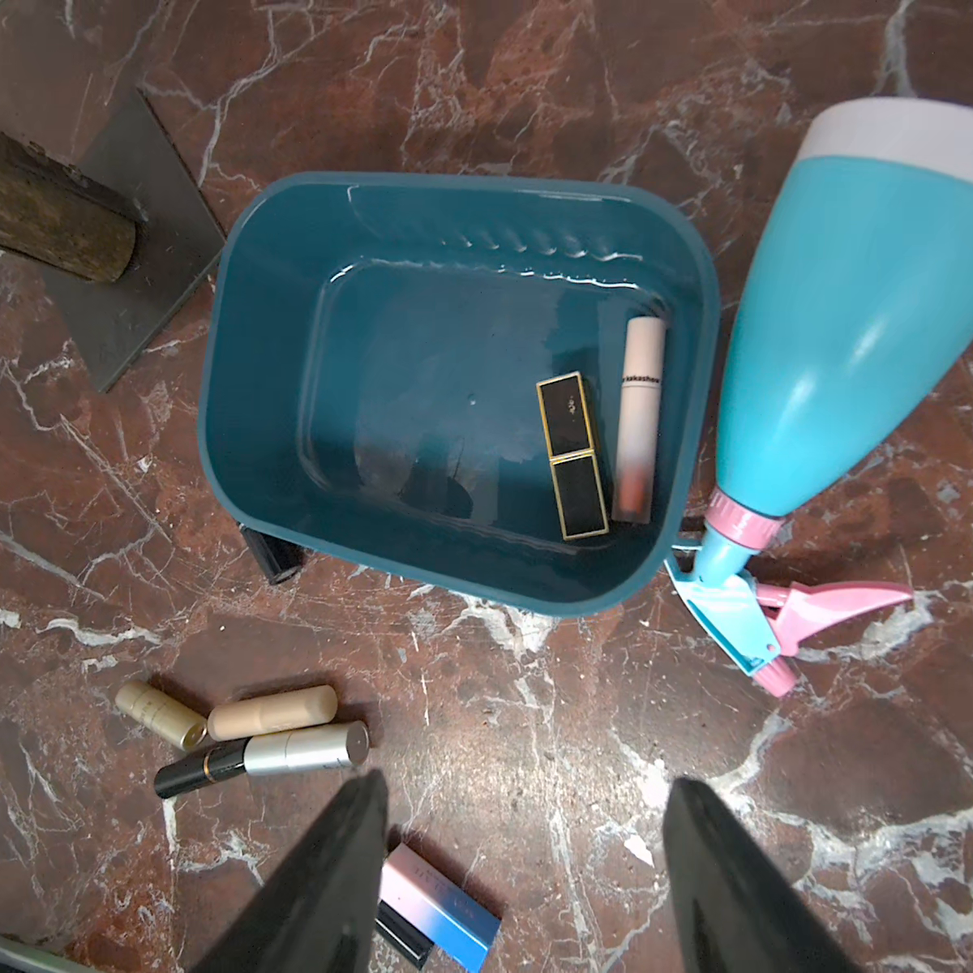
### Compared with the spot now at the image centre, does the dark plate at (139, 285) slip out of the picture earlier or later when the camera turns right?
earlier

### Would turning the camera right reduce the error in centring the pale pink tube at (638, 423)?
yes

